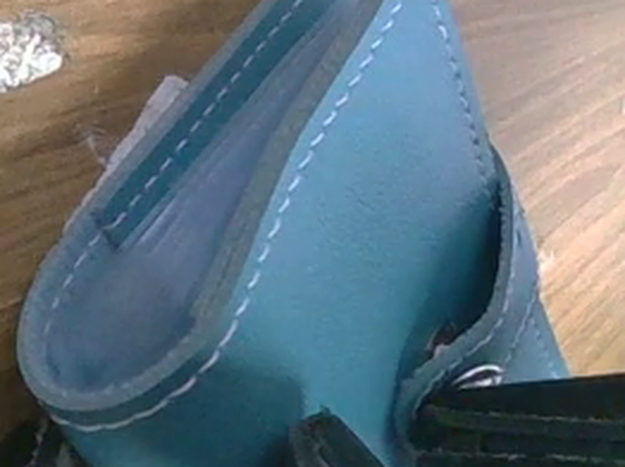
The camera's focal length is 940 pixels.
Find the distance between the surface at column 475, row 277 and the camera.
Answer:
134 mm
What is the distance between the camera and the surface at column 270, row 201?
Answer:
89 mm
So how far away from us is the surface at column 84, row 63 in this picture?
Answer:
94 mm
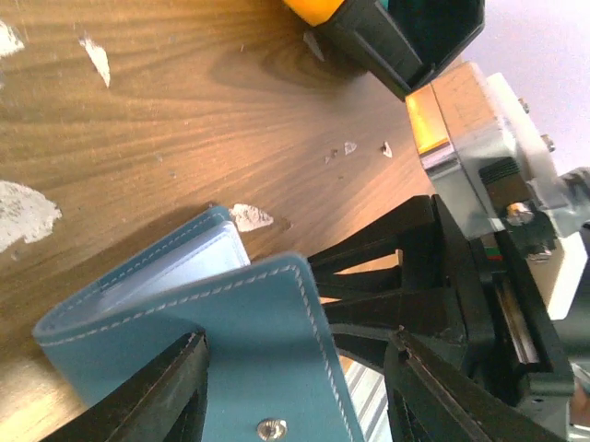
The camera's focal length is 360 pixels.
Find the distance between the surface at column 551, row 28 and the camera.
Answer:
494 mm
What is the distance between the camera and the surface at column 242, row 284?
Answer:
86 mm
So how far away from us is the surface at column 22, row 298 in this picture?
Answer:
100 mm
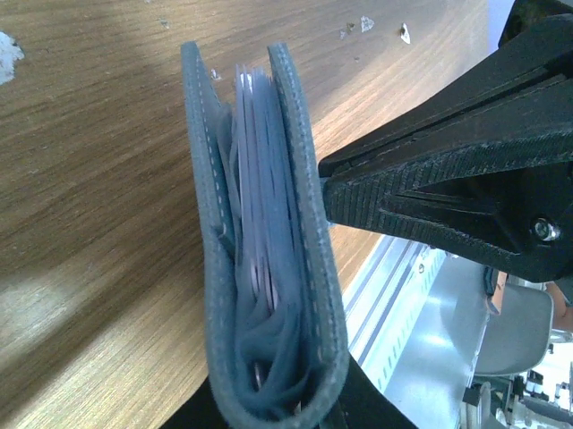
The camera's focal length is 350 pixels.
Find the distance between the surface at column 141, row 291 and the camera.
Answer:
111 mm
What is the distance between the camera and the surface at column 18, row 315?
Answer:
85 mm
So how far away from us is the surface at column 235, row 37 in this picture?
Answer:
131 mm
